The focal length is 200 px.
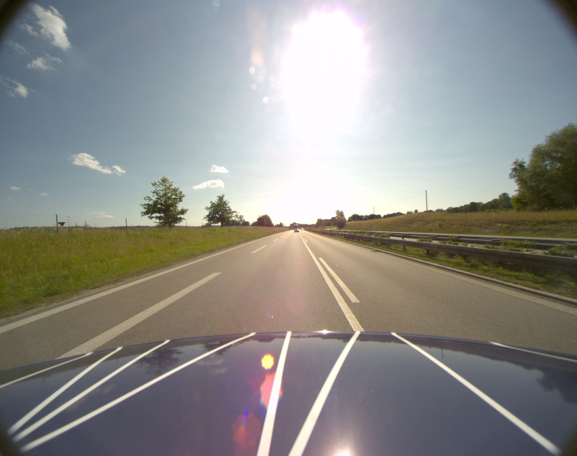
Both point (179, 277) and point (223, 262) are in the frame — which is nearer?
point (179, 277)

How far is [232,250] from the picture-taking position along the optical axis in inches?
637

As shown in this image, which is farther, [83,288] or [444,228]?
[444,228]

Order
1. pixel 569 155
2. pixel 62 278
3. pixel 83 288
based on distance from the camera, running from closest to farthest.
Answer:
pixel 83 288, pixel 62 278, pixel 569 155

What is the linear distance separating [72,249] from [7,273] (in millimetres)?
3610

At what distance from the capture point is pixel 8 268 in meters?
7.16

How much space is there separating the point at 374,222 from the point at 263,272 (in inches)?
2775

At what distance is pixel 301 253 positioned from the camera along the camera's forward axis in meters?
12.9

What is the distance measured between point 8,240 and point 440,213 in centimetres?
5819

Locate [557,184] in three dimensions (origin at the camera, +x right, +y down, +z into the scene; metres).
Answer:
(38.71, -6.68, 29.25)

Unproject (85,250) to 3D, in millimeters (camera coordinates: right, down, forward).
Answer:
(-10700, 1069, 10597)

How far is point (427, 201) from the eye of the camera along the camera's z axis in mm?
50010

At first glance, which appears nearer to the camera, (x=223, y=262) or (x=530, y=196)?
(x=223, y=262)

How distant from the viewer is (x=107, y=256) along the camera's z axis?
35.2 feet

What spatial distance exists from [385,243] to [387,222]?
169 ft

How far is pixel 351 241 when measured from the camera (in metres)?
19.9

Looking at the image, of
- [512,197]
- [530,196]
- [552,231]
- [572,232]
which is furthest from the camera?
[512,197]

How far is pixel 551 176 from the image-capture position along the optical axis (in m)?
29.2

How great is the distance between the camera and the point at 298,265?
909 centimetres

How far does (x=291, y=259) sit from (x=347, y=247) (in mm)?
6812

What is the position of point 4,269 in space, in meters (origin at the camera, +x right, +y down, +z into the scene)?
(-10.01, 1.40, 7.12)

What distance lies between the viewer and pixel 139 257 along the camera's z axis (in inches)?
479

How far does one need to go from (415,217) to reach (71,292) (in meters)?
55.9
